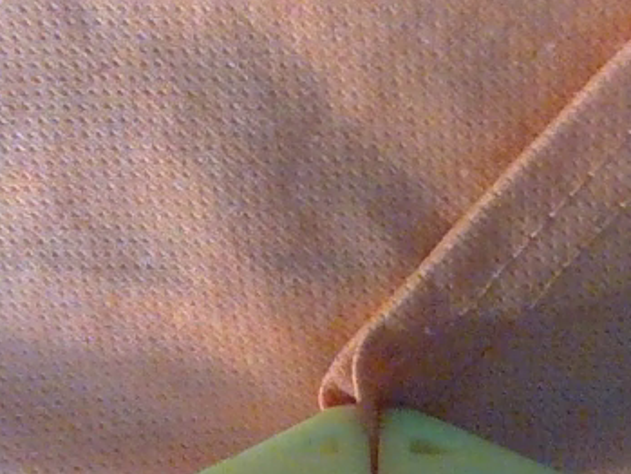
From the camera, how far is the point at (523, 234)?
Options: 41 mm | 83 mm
83 mm
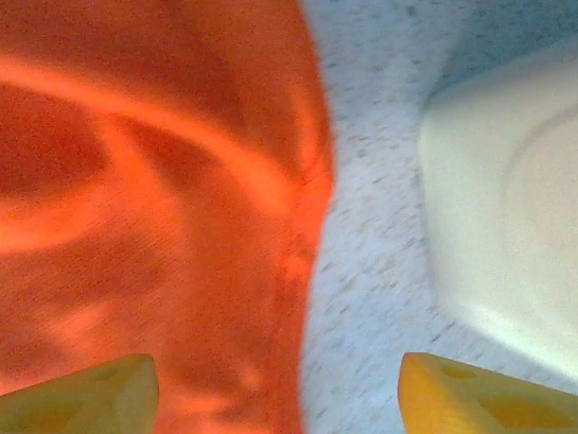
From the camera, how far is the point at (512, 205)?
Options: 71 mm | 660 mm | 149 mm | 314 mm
149 mm
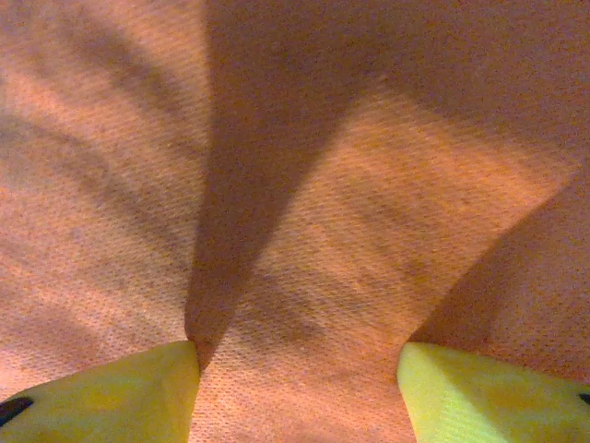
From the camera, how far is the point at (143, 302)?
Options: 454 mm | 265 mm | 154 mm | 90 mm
90 mm
